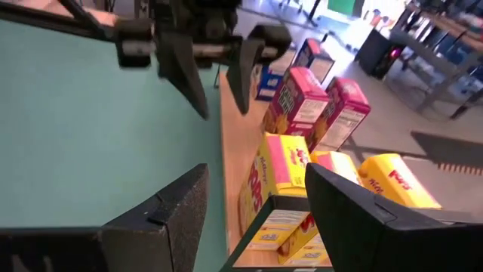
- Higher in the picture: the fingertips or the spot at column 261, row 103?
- The spot at column 261, row 103 is higher in the picture.
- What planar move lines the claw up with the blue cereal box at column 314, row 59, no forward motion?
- Correction is 0.12 meters right and 0.03 meters up.
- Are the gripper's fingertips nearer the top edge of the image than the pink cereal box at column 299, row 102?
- No.
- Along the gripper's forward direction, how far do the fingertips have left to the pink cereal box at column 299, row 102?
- Still 0.24 meters.
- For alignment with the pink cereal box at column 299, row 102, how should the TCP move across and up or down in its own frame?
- Go 0.07 meters right and 0.02 meters down.
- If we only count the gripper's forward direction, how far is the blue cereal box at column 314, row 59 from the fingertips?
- 0.36 meters forward.
